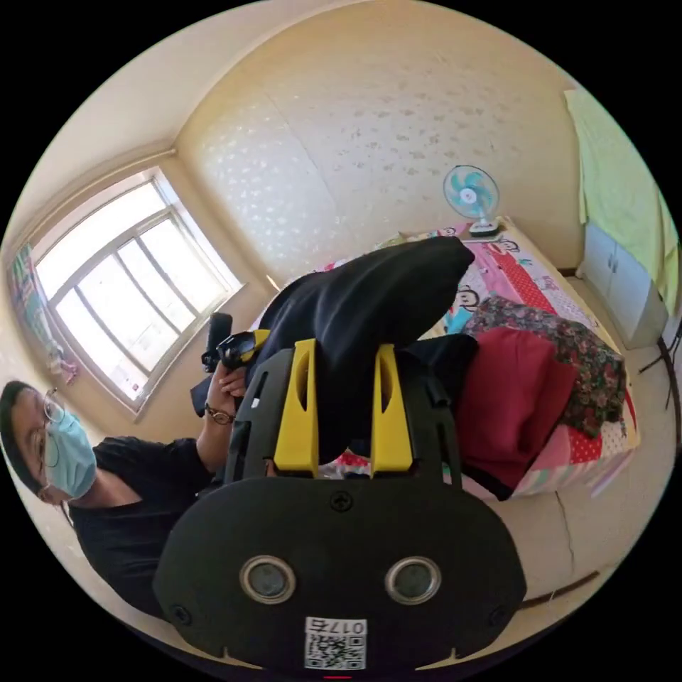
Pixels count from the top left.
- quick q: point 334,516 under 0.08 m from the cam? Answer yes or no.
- yes
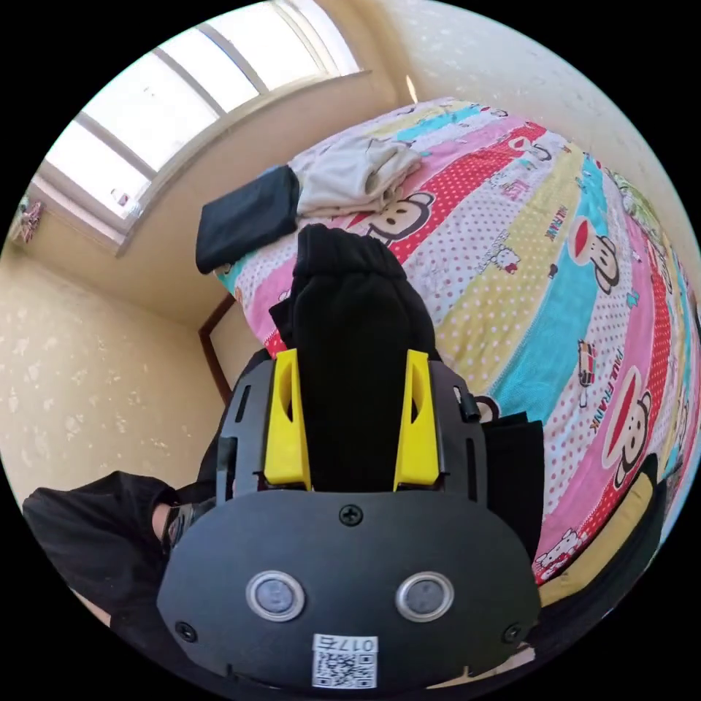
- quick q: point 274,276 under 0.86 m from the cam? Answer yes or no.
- yes
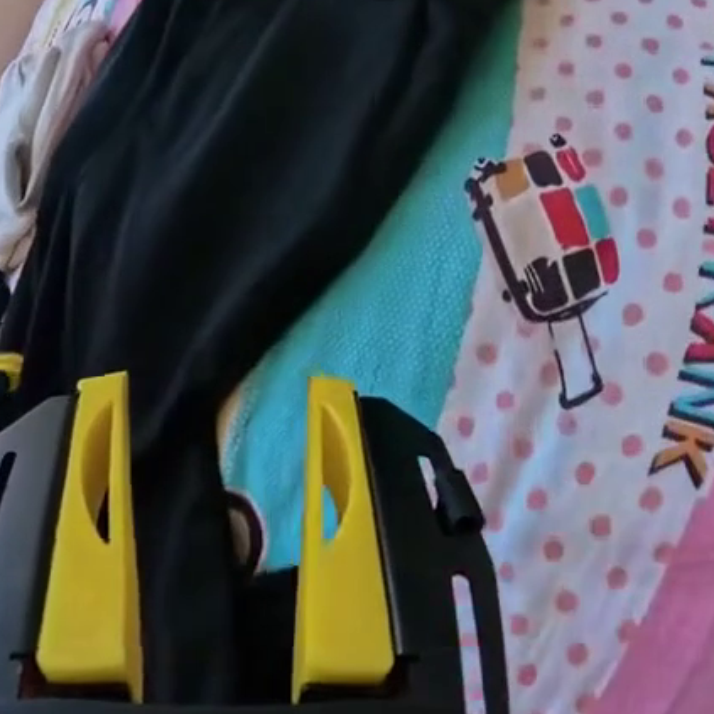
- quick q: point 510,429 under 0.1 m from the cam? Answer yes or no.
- no
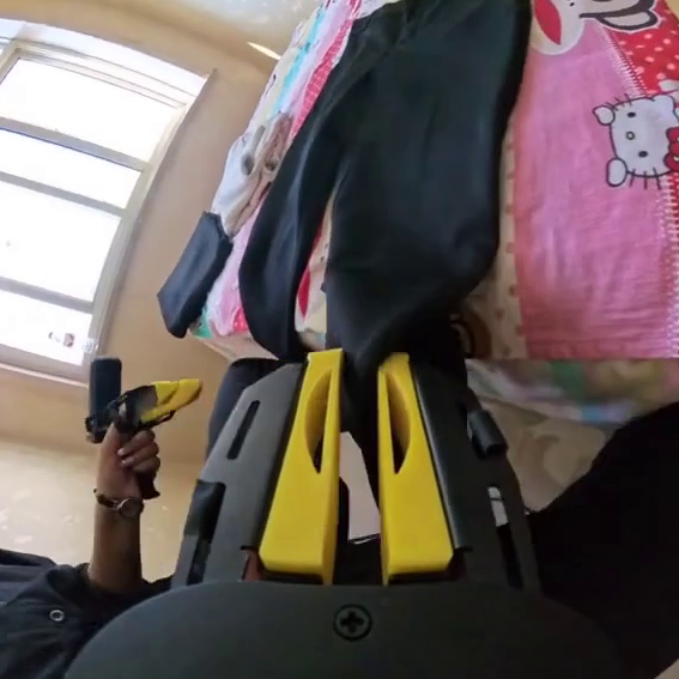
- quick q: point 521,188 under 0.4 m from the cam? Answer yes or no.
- yes
